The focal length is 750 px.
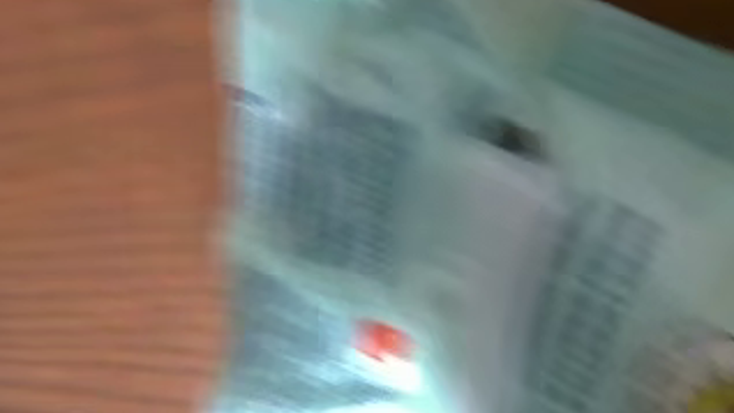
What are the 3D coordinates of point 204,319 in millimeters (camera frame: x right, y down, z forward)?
(-28, 20, 130)

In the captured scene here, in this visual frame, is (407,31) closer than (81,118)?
Yes

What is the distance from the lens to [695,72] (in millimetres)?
86

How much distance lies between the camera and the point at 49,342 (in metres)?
0.146

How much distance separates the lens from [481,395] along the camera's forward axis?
0.098 metres

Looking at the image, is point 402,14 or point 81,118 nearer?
point 402,14

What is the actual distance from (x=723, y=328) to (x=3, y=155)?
0.413 feet

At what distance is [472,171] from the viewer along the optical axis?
0.093 m

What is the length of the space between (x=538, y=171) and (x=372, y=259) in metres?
0.026

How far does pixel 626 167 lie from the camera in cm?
8.5

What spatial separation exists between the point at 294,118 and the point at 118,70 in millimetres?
40

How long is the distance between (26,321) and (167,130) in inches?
2.11

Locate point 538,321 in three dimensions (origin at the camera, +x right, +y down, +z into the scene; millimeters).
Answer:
(22, 14, 93)

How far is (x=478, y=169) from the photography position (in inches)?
3.64

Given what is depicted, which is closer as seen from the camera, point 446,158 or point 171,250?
point 446,158

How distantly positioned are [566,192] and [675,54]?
0.021 metres

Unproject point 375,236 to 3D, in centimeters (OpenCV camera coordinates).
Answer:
(0.1, 0.4, 10.1)

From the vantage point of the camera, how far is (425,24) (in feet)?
0.310

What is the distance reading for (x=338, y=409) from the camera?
0.108 m

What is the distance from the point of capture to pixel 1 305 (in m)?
0.150
